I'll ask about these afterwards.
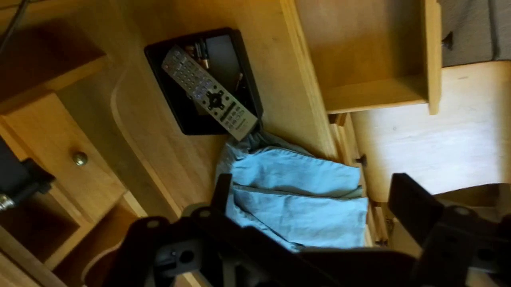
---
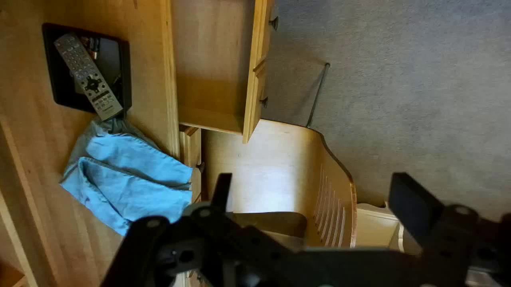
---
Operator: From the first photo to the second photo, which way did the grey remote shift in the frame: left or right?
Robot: left
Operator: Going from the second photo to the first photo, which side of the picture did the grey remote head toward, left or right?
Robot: right
